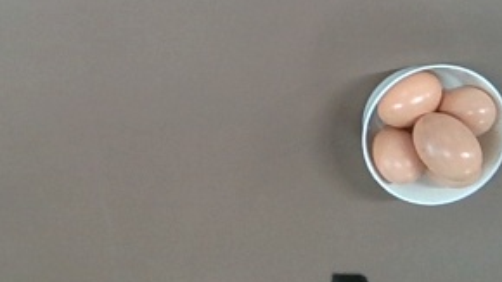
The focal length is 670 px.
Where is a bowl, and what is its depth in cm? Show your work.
Pixel: (424, 192)
Endpoints: (436, 64), (436, 205)
Span in the image = 205 - 64 = 141 px
True span ~ 11.5 cm
Distance = focal length * true span / span in the image = 670 * 11.5 / 141 = 54.6 cm
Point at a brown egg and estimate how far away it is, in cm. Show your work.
Pixel: (412, 97)
Endpoints: (381, 119), (438, 81)
Span in the image = sqrt((438 - 381)**2 + (119 - 81)**2) = 69 px
True span ~ 5.6 cm
Distance = focal length * true span / span in the image = 670 * 5.6 / 69 = 54.4 cm
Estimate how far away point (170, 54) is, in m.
0.571
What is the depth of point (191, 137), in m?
0.585
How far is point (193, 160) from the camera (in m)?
0.589
